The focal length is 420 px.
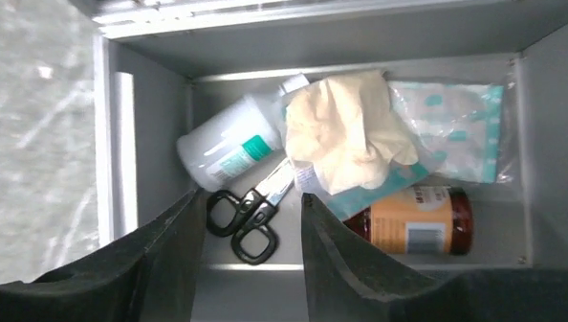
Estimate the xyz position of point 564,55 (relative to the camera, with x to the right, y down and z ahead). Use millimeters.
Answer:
(155, -59, 232)

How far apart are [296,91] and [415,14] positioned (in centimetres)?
8.5

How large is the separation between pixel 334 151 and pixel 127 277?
0.658 ft

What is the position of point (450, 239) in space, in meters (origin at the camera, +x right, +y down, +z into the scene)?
(0.100, 0.047, 0.255)

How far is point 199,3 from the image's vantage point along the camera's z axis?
199 millimetres

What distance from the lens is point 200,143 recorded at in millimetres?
278

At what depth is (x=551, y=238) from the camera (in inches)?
10.21

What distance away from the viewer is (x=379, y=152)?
272mm

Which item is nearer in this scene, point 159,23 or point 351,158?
point 159,23

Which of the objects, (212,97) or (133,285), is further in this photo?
(212,97)

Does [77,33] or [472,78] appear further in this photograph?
[77,33]

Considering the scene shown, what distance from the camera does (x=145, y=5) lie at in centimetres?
20.2

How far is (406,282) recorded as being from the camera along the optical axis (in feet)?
0.24

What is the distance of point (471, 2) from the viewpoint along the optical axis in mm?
190

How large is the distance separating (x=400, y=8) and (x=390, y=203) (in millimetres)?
119

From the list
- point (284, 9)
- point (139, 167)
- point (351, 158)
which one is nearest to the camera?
point (284, 9)

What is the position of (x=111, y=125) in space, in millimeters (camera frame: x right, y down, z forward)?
(-91, -19, 214)

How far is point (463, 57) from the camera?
293 mm

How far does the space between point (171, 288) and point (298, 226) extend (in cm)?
21.7

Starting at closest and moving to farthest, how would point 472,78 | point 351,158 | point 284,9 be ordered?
point 284,9, point 351,158, point 472,78

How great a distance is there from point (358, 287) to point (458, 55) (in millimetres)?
269

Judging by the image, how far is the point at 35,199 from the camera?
34.7 cm

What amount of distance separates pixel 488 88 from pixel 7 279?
1.361ft
